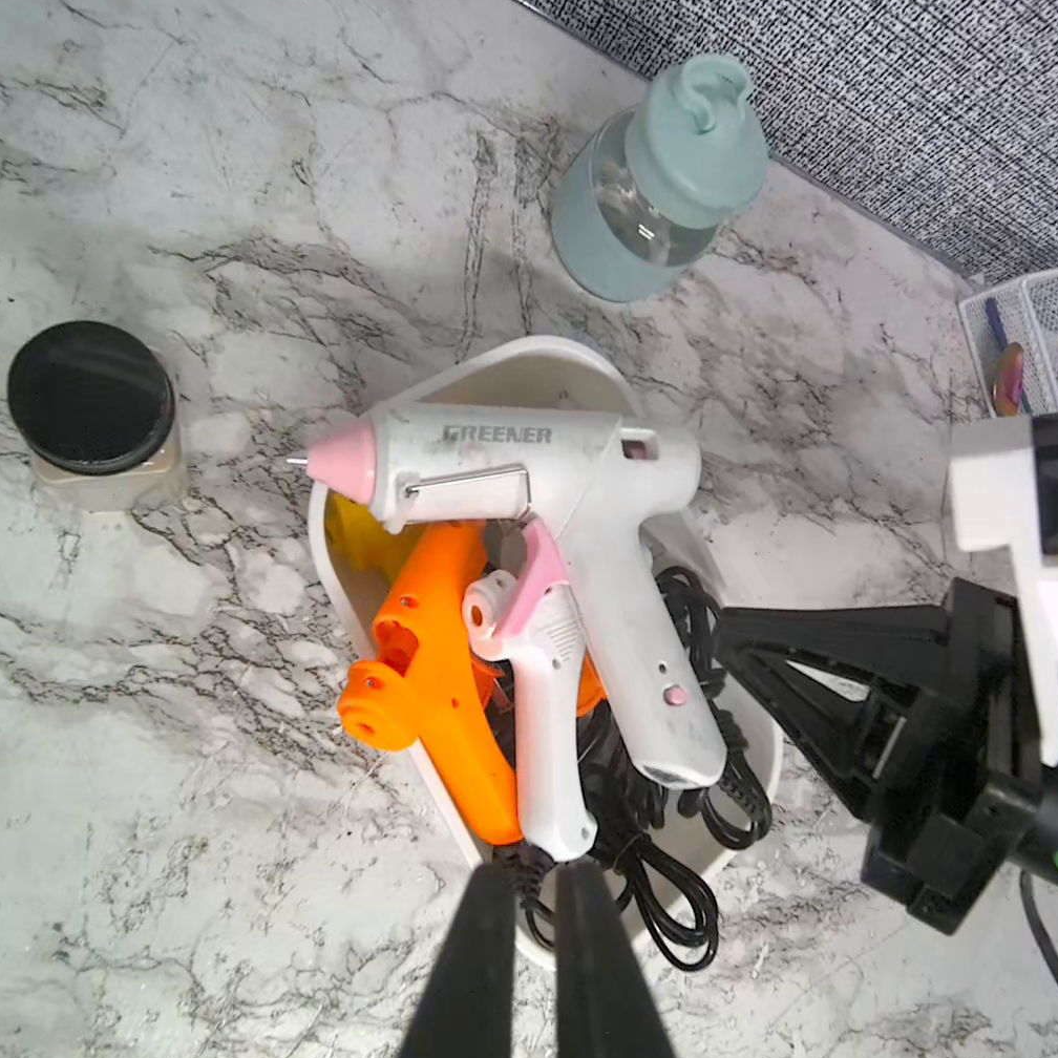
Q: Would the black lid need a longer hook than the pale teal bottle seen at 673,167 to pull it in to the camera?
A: no
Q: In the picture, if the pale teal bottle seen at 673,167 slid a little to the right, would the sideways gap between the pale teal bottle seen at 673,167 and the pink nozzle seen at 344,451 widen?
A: yes
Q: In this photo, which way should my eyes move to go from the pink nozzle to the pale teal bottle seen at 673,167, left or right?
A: right
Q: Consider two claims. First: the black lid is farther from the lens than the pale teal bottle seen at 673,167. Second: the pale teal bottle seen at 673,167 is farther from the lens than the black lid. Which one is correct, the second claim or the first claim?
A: the second claim
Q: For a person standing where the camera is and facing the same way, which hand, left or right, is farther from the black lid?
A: right
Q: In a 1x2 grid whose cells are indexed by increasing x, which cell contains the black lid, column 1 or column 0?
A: column 0
